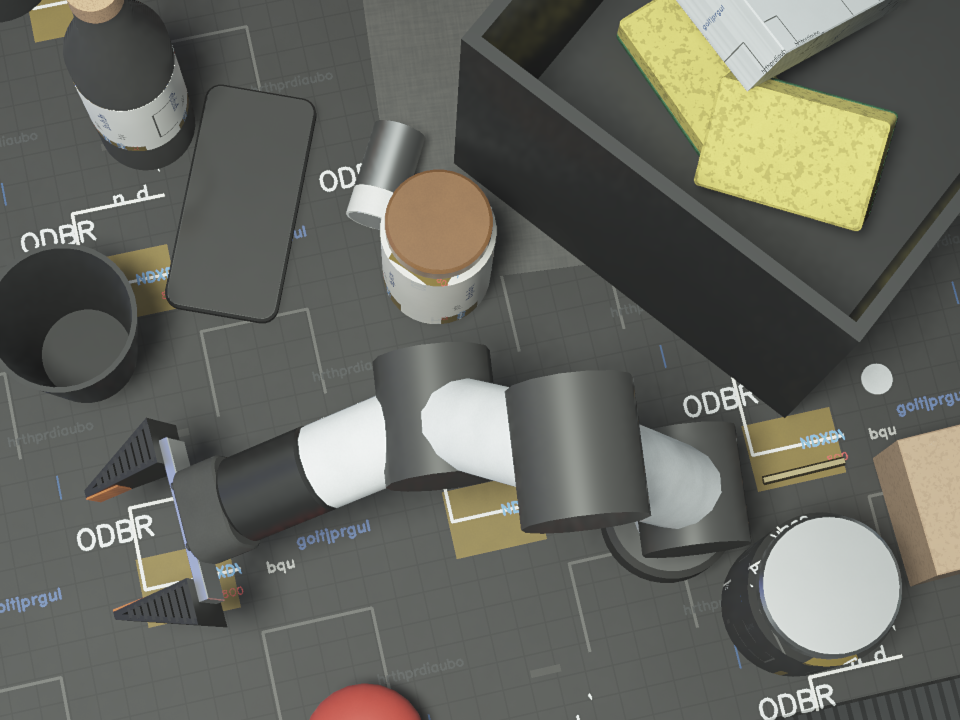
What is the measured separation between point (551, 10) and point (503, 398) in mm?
303

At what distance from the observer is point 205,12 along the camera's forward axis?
1.320m

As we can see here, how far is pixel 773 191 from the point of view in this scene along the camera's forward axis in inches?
49.19

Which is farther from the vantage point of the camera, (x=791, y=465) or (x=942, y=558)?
(x=791, y=465)

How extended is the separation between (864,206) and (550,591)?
297mm

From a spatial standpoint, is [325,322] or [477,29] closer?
[477,29]

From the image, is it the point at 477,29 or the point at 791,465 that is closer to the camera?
the point at 477,29

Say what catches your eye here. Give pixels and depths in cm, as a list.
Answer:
- coin (876, 379): 128.2 cm

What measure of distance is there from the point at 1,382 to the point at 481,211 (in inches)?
12.72

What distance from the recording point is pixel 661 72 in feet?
4.231

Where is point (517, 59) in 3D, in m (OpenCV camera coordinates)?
(0.022, -0.175, 1.214)

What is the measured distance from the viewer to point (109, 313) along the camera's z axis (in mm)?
1271

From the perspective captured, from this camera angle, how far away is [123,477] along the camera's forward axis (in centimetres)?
112.5

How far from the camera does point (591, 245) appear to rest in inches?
49.14

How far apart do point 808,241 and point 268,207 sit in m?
0.337

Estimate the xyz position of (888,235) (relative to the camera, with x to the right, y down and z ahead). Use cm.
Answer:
(25.5, -7.8, 130.0)

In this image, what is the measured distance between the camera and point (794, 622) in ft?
3.688

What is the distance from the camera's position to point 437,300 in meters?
1.216
